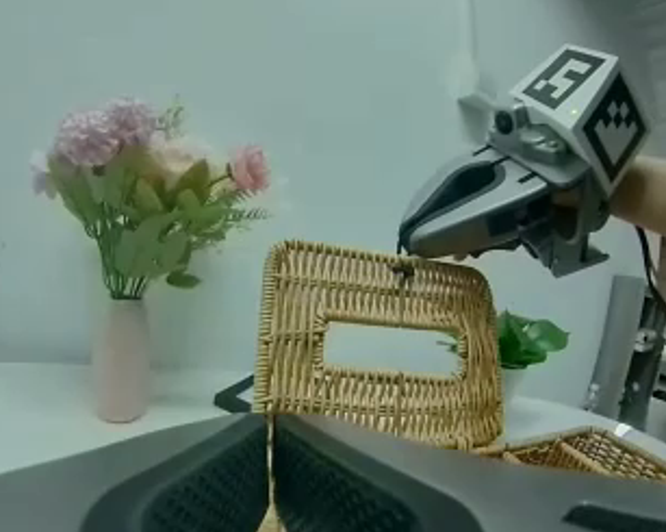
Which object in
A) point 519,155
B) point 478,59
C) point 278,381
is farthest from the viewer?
point 478,59

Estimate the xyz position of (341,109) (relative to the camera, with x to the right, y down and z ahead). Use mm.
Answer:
(21, -267, 533)

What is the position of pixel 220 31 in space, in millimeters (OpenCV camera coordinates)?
(-163, -367, 421)

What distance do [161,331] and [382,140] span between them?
0.492 meters

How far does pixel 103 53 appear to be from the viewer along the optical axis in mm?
343

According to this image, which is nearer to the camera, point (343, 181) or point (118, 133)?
point (118, 133)

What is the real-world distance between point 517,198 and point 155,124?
10.95 inches

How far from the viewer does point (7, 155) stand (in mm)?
297

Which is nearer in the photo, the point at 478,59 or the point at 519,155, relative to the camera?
the point at 519,155

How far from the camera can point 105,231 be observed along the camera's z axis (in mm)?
255

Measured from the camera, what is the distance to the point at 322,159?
0.523 metres

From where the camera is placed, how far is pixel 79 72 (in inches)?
13.02

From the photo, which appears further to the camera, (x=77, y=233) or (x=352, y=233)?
(x=352, y=233)

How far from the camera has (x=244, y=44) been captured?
17.37 inches

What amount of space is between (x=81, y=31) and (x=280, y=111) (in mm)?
331

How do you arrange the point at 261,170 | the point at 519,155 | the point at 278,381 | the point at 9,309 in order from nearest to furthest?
the point at 278,381
the point at 519,155
the point at 261,170
the point at 9,309

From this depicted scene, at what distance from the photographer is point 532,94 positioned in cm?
22.1

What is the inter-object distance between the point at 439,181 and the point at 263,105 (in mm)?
330

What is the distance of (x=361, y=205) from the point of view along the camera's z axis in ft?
1.860

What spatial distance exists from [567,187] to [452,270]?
0.099 m

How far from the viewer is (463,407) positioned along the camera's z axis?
0.222m

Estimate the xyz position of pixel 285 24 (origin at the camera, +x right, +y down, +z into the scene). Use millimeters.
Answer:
(-66, -404, 469)

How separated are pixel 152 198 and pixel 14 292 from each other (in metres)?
0.301
